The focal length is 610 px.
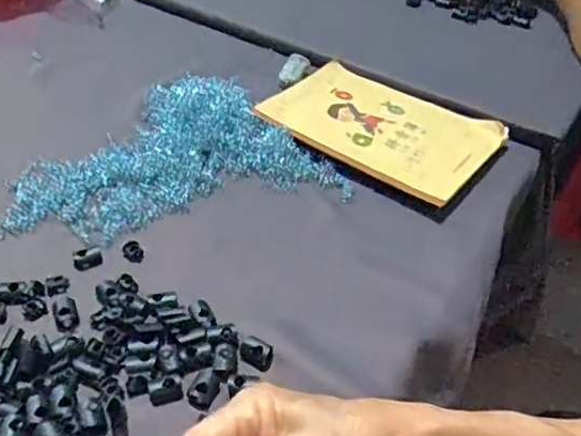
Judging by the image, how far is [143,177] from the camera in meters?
0.521

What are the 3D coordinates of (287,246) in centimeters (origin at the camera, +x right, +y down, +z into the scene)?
(-0.2, 2.2, 47.9)

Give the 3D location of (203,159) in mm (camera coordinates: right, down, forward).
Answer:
(-78, -52, 543)

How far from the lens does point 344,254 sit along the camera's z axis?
47.4 centimetres

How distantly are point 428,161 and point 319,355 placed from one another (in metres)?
0.234

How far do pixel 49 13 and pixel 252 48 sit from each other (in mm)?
260

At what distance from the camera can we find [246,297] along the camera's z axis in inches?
16.98

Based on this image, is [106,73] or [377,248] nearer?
[377,248]

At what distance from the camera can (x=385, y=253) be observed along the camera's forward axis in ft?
1.580

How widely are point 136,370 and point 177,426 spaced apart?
48 mm

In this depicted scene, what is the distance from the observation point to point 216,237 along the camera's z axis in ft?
1.583

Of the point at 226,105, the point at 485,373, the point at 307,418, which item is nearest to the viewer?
the point at 307,418

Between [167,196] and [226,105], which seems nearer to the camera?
[167,196]

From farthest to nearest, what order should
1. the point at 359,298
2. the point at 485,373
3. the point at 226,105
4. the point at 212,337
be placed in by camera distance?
the point at 485,373, the point at 226,105, the point at 359,298, the point at 212,337

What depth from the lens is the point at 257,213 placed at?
50.9 cm

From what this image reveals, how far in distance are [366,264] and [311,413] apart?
0.194 meters

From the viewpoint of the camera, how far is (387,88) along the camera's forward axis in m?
0.641

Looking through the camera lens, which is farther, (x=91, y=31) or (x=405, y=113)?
(x=91, y=31)

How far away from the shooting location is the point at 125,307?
415mm

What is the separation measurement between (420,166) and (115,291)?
0.286m

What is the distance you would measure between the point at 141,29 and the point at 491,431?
63.8 centimetres

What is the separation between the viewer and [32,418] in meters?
0.350

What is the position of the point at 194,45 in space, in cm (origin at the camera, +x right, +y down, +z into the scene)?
(-11.8, -21.2, 75.2)
